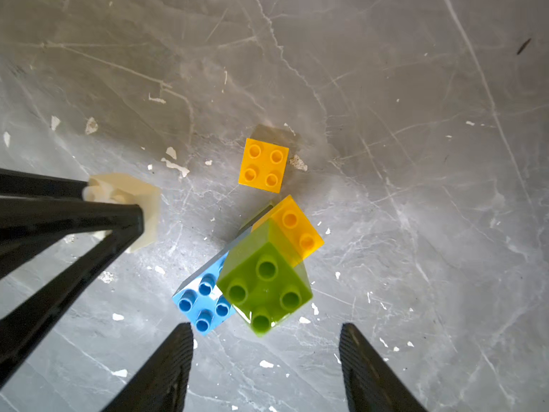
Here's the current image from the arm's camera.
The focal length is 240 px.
the lime green brick at pixel (266, 288)/the yellow brick at pixel (264, 162) closer to jaws = the lime green brick
